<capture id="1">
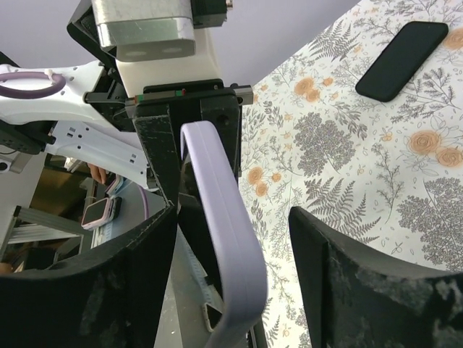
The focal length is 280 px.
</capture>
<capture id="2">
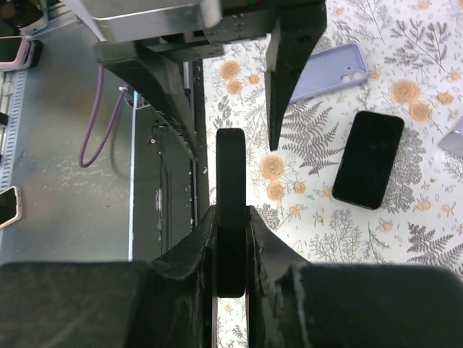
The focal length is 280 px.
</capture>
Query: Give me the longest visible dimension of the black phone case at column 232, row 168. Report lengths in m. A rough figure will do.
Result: approximately 0.07 metres
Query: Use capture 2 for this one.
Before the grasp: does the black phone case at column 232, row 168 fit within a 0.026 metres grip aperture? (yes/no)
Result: yes
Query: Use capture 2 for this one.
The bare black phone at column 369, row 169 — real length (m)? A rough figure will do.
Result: approximately 0.15 metres
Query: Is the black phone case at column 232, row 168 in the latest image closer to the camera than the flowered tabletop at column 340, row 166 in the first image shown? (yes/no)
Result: yes
